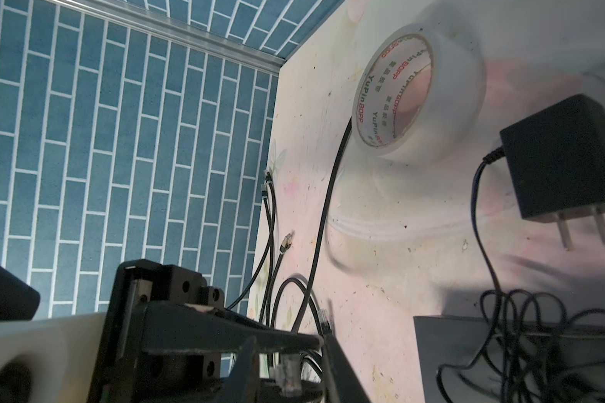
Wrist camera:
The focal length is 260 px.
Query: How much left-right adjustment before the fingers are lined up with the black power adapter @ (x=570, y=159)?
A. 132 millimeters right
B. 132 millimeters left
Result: A
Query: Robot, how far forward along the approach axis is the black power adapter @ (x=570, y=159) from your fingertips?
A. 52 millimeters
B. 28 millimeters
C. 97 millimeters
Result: A
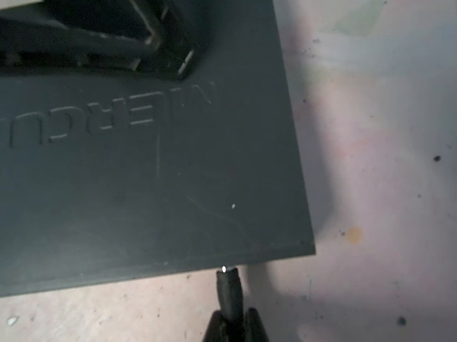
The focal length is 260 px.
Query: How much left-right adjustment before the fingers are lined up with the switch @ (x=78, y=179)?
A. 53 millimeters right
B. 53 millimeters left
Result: B
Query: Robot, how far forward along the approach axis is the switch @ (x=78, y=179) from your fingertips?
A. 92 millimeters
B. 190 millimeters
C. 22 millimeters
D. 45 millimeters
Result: C
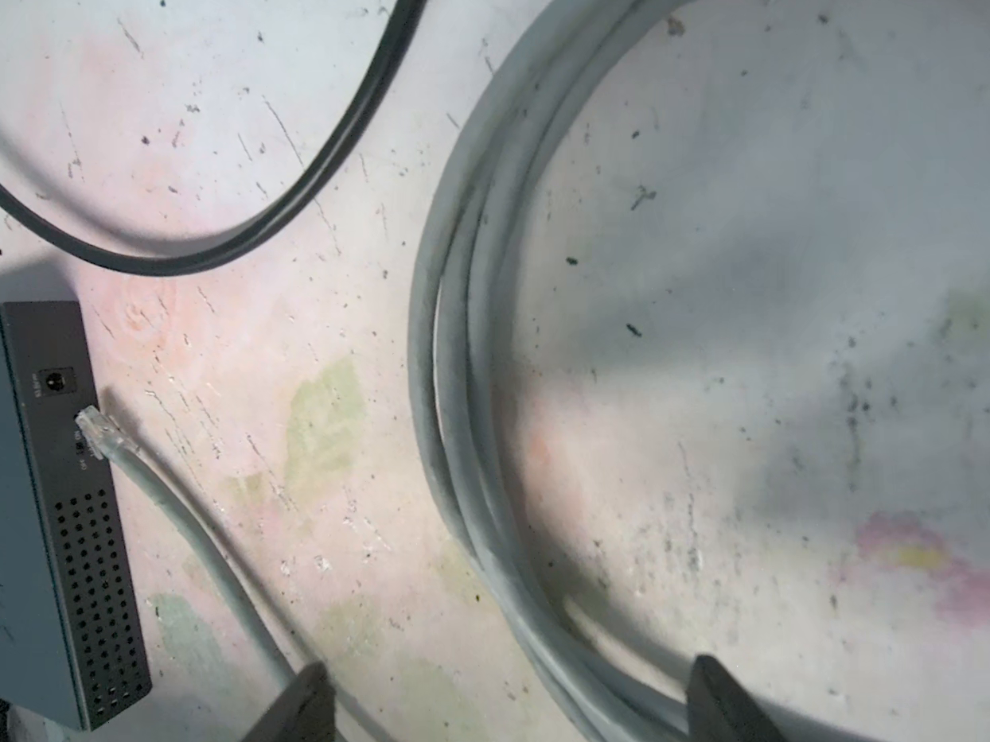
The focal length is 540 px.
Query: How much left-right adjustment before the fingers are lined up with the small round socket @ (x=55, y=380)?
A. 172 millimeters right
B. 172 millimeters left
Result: B
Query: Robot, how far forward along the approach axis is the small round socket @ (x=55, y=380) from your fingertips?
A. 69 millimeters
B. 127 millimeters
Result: B
